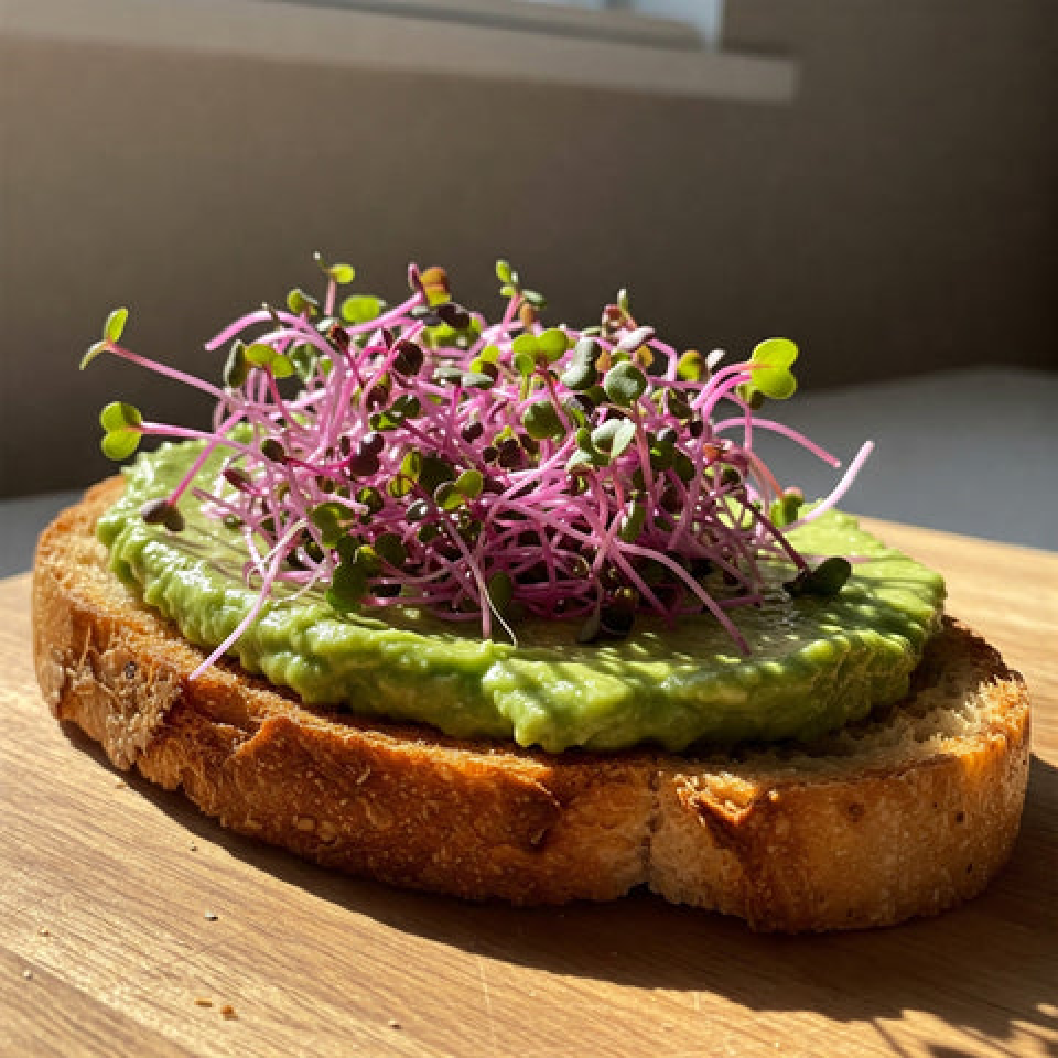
[request] Estimate the actual length of the avocado toast.
[reply] Best guess, 13.6 centimetres.
[request] What would the slice of toasted bread measure tip to tip?
[reply] That's around 12.9 centimetres.
[request] How long would the green avocado layer be if I held it up to a ruler?
[reply] It measures roughly 10.7 centimetres.
[request] Measure how far the slice of toasted bread seen at <536, 805> and the avocado toast seen at <530, 638> are from each other.
[reply] Roughly 2.8 centimetres.
